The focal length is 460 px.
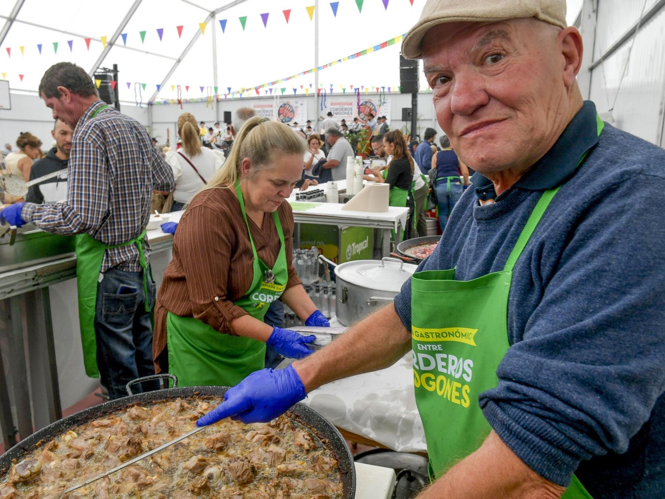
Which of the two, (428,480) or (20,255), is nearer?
(428,480)

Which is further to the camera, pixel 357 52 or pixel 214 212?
pixel 357 52

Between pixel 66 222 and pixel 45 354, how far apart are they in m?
0.94

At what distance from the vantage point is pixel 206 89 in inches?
752

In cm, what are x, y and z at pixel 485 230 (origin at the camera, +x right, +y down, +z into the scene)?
(34, -4, 103)

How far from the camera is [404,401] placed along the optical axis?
6.28 feet

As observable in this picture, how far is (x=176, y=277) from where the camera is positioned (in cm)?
215

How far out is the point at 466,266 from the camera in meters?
1.07

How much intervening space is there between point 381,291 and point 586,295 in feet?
5.40

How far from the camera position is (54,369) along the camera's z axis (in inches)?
115

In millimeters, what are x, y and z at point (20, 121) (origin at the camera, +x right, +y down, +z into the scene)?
(-10484, -4289, 15621)

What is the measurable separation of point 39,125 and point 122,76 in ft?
11.1

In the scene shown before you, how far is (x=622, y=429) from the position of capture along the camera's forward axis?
637mm

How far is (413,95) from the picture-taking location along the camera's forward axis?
28.1ft

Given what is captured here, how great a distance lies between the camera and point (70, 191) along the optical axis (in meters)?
2.63

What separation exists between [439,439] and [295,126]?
16036 mm

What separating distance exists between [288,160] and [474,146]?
1323mm

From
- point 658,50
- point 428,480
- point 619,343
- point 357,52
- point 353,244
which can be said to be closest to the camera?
point 619,343

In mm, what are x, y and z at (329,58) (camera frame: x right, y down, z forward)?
(-115, -6743, 16329)

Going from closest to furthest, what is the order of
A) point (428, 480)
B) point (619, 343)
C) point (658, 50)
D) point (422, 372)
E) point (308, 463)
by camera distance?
point (619, 343) → point (422, 372) → point (308, 463) → point (428, 480) → point (658, 50)

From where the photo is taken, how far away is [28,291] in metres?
2.76

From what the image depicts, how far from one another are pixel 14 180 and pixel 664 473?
12.1ft

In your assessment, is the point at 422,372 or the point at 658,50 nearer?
the point at 422,372
